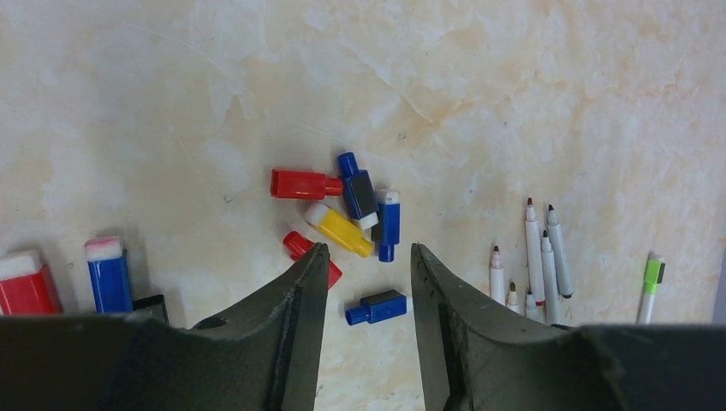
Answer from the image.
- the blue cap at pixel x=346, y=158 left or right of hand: Left.
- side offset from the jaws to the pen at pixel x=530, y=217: 4.7 inches right.
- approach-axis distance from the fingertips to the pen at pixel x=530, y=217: 3.4 inches.
